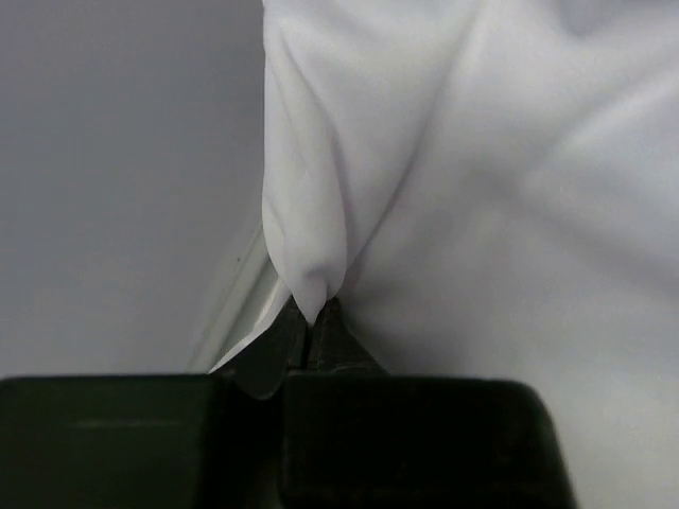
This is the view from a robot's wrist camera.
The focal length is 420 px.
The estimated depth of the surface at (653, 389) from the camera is 5 inches.
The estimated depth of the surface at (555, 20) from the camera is 5 inches.
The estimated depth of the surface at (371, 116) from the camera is 5 inches.
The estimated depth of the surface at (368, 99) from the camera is 5 inches.
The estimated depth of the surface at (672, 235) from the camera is 5 inches.
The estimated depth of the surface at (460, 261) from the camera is 6 inches.
